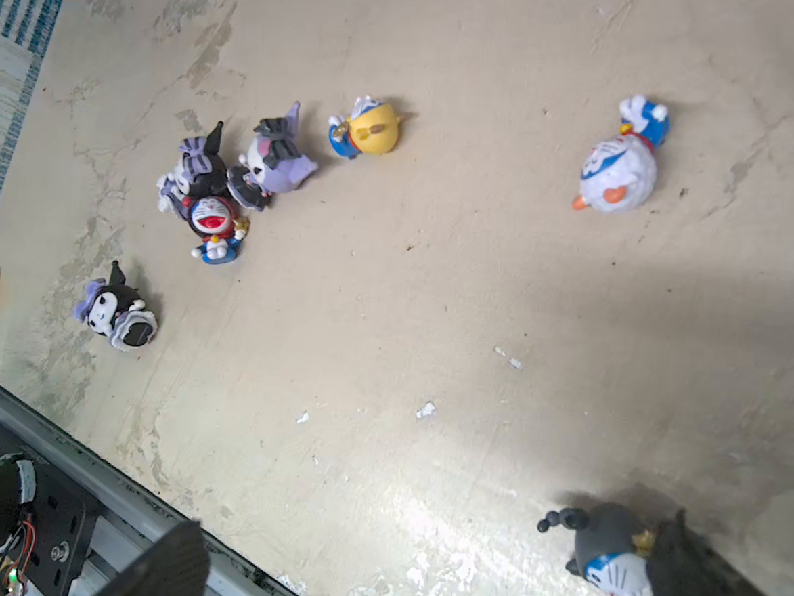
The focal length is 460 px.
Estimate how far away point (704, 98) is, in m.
0.20
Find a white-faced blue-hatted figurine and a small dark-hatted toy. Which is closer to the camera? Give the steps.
White-faced blue-hatted figurine: pixel (620, 173), depth ≈ 18.0 cm
Small dark-hatted toy: pixel (109, 311), depth ≈ 32.8 cm
Depths: 18.0 < 32.8
Closer: white-faced blue-hatted figurine
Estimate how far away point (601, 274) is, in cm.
20.5
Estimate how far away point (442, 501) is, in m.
0.22
